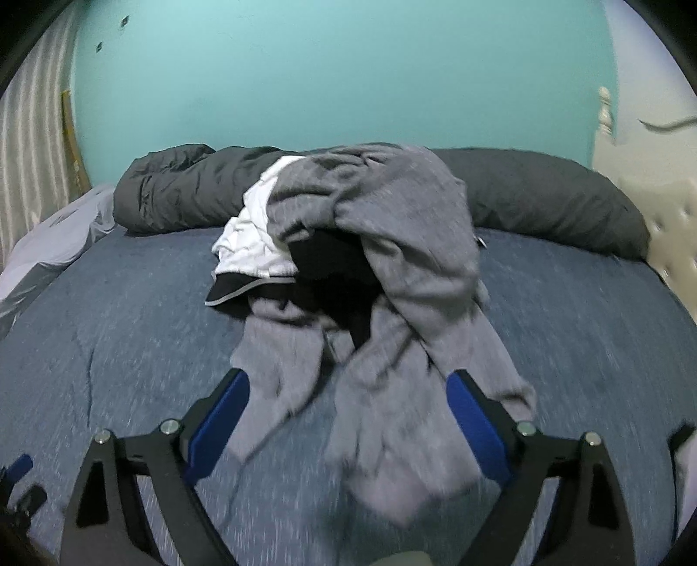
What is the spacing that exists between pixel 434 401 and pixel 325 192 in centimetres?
28.1

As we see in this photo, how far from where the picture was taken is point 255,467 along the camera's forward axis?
0.217m

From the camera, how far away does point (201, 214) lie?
641mm

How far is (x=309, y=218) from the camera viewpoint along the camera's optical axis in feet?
0.938

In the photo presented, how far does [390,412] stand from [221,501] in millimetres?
200

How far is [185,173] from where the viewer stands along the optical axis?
0.645m

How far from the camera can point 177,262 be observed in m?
0.543

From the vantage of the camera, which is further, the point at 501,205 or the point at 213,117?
the point at 213,117

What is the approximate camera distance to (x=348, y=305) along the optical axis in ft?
1.093

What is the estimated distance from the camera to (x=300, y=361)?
294 millimetres

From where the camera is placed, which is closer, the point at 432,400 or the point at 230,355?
the point at 432,400

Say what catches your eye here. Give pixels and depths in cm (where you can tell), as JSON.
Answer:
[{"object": "black garment", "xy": [336, 279]}, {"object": "cream headboard", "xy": [671, 244]}, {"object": "white garment", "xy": [255, 240], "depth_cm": 41.2}, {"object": "blue bedspread", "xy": [131, 314], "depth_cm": 40.2}, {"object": "grey sweatshirt", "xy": [392, 261], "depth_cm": 28.5}]

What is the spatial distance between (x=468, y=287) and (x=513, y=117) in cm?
88.0

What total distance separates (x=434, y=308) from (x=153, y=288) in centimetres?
54.4

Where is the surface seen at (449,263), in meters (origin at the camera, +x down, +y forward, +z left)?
(-0.040, 0.291, -0.117)

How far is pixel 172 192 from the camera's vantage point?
0.625 metres

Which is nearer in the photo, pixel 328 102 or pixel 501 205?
pixel 501 205

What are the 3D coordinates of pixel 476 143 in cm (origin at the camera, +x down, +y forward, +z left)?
(-56.4, 77.4, -46.7)
